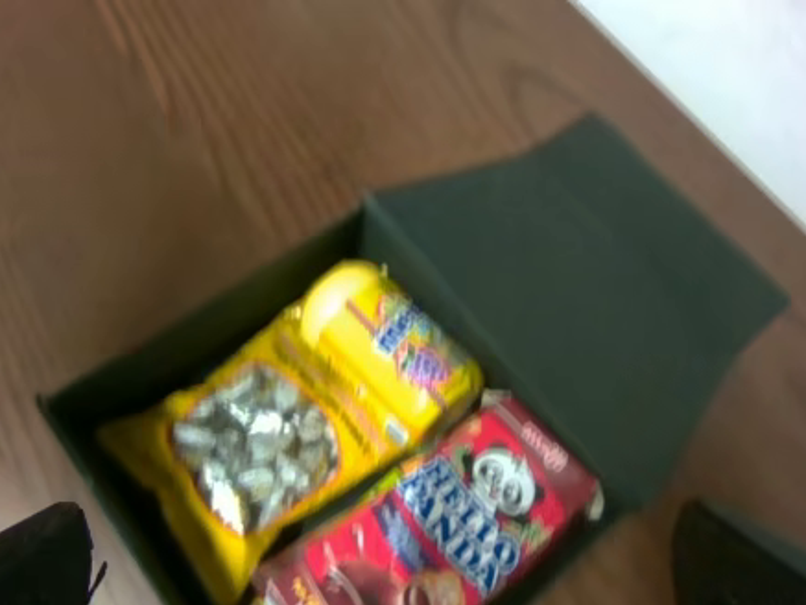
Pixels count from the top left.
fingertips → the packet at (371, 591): 149 millimeters
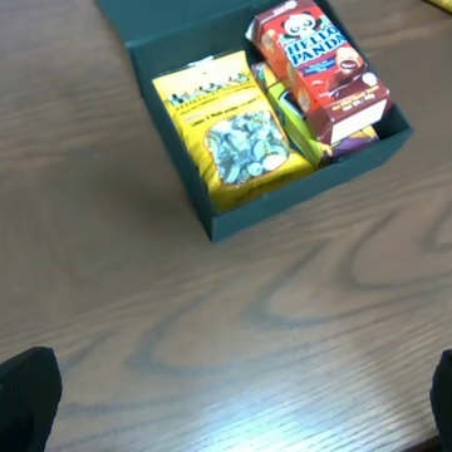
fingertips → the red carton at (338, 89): 306 millimeters
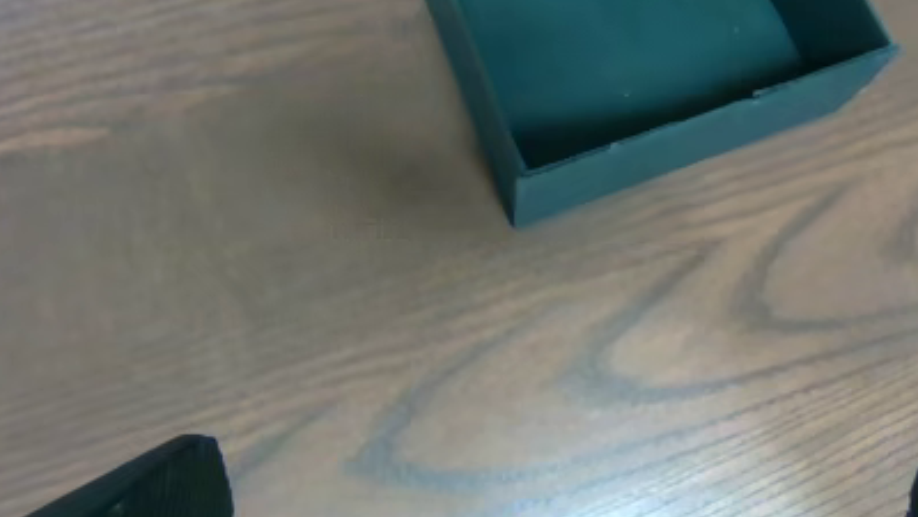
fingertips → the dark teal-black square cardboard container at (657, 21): 385 millimeters
